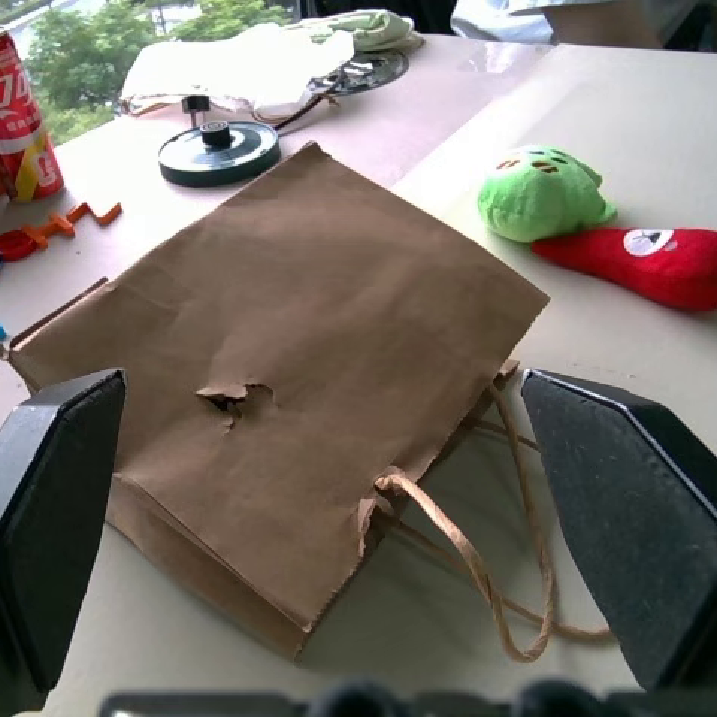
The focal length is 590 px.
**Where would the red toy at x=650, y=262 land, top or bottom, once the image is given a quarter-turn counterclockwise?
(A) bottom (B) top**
(B) top

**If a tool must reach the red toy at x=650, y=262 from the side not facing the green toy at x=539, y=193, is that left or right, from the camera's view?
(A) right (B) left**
(A) right

